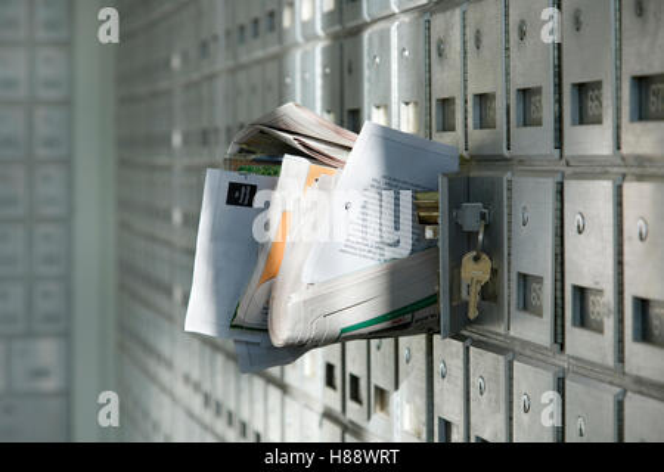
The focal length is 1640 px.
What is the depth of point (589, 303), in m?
1.23
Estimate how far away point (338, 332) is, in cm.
130.9
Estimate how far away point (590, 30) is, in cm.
119.4
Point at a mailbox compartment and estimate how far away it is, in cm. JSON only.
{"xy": [592, 269], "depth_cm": 120.1}
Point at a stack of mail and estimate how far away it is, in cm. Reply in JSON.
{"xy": [316, 241], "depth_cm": 129.0}
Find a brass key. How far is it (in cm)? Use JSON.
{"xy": [475, 278], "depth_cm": 127.1}
